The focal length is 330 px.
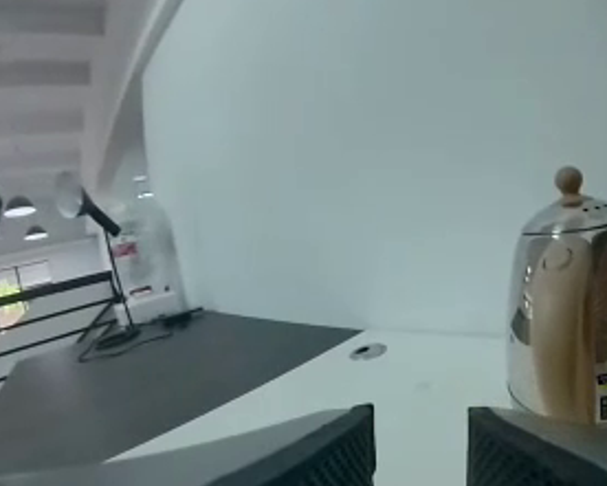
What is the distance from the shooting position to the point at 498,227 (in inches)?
16.47

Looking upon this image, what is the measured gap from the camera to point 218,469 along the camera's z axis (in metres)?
0.07

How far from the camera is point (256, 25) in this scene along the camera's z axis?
0.87 m

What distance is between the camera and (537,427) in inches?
2.96

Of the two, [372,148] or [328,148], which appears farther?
[328,148]

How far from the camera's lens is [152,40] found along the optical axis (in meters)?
1.65

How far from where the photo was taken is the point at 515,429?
0.08 m

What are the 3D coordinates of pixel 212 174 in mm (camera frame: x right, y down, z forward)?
(-328, -238, 1205)

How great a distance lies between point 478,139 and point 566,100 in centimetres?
13.8

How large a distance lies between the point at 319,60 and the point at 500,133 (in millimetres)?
445

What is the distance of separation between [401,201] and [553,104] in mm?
296

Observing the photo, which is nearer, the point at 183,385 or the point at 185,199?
the point at 183,385

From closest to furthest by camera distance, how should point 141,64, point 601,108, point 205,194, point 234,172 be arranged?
1. point 601,108
2. point 234,172
3. point 205,194
4. point 141,64

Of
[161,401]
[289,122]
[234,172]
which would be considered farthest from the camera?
[234,172]

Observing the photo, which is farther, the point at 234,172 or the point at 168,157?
the point at 168,157

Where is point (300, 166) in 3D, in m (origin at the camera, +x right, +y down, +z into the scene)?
(-0.012, -0.179, 0.782)

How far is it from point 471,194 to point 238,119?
766 mm

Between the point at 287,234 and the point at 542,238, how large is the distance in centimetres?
69.7

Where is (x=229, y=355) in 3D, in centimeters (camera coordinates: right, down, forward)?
(-17.4, 25.1, 75.9)

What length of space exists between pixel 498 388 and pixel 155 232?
1.66 m

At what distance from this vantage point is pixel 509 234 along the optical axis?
40.6cm

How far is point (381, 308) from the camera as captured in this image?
0.64 meters

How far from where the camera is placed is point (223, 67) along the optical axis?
1052 millimetres
